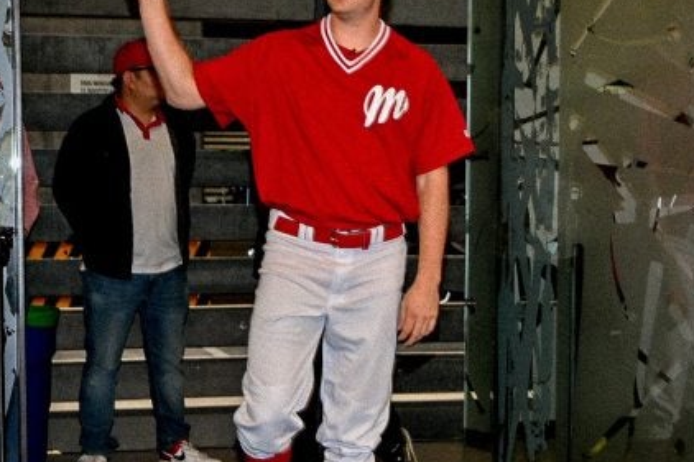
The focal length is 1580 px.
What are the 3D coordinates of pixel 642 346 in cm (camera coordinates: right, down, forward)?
(80, 31, 427)

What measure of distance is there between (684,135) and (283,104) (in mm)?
1041

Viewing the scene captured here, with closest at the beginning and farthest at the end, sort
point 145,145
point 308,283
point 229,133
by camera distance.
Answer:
point 308,283 < point 145,145 < point 229,133

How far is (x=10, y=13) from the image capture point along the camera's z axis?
4.36 m

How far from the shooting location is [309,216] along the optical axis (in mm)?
4125

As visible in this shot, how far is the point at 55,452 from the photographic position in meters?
6.87

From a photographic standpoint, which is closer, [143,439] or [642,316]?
[642,316]

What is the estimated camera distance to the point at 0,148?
437 cm

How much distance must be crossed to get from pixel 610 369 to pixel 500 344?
0.42 m

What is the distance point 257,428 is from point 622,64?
1388 millimetres

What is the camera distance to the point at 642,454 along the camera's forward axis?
4.29 meters

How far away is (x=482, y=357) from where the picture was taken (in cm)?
481

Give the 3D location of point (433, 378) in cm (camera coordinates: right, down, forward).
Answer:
(40, 69, 735)

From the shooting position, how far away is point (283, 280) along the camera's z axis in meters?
4.15

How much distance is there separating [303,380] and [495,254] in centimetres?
82

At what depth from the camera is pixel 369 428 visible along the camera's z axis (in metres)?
4.24

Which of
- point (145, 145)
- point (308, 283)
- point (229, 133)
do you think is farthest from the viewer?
point (229, 133)

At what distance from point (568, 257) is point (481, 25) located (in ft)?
2.54

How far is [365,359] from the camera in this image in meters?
4.19

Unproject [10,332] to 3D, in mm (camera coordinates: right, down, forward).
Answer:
(-920, 280, 4345)

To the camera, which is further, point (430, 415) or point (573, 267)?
point (430, 415)

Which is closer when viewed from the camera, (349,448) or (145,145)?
(349,448)

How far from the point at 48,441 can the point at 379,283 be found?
3.07 meters
